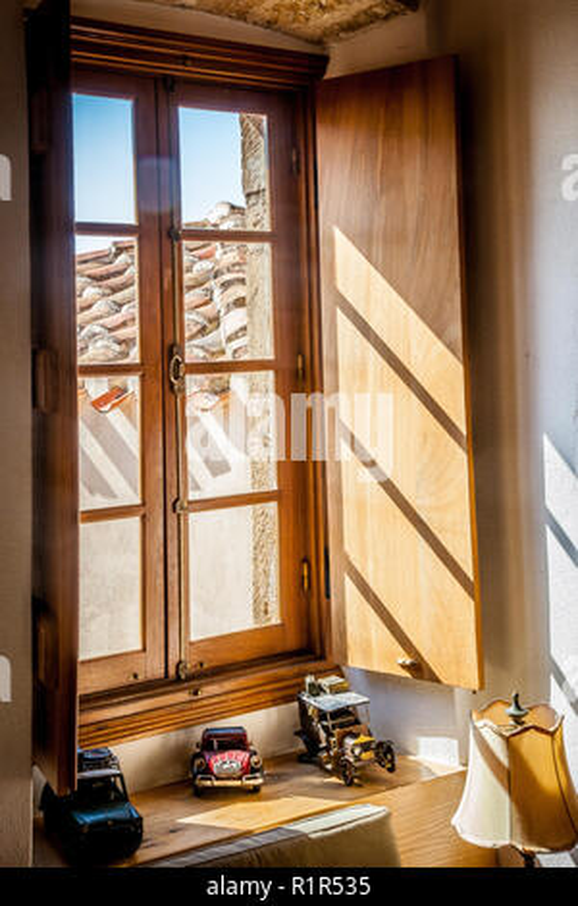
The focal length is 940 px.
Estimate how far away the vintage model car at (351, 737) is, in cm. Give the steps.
Edges: (345, 680), (346, 786)
True size ≈ 27.5 cm
Size in the image = √((346 − 345)² + (786 − 680)²) = 106 px
Depth = focal length × true size ÷ size in the image = 940 × 27.5 ÷ 106 = 243.9 cm
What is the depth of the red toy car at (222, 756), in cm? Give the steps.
Edges: (190, 762), (262, 762)
True size ≈ 17.8 cm
Size in the image = 262 − 190 = 72 px
Depth = focal length × true size ÷ size in the image = 940 × 17.8 ÷ 72 = 232.4 cm
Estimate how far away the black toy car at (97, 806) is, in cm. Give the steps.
Edges: (91, 749), (91, 865)
True size ≈ 25.8 cm
Size in the image = 865 − 749 = 116 px
Depth = focal length × true size ÷ size in the image = 940 × 25.8 ÷ 116 = 209.1 cm
